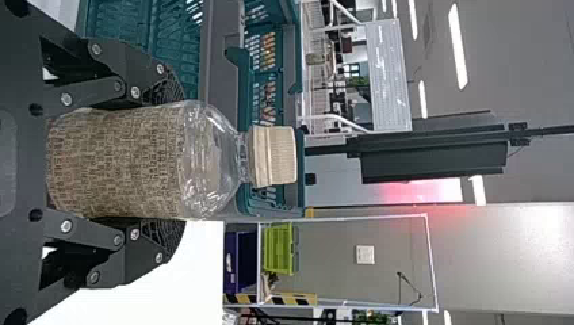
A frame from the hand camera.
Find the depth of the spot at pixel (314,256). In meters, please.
2.227 meters

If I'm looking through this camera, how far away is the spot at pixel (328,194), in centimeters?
232.2 centimeters

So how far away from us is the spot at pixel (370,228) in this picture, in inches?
85.5 inches

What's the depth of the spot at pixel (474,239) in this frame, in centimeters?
199.7 centimeters

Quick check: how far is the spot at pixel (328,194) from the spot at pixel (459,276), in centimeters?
105.5 centimeters

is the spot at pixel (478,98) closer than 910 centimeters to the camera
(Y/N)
Y

